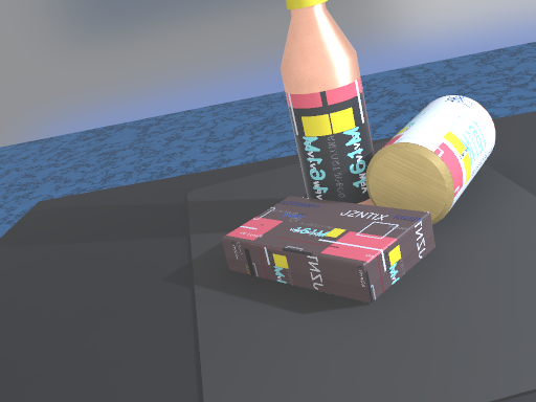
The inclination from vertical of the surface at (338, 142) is 0°.
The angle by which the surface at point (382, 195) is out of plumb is 0°.
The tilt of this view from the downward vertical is 70°.
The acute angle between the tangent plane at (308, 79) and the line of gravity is 0°.
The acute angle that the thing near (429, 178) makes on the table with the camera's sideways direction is 59°.
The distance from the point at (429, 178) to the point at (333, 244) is 3.5 inches.
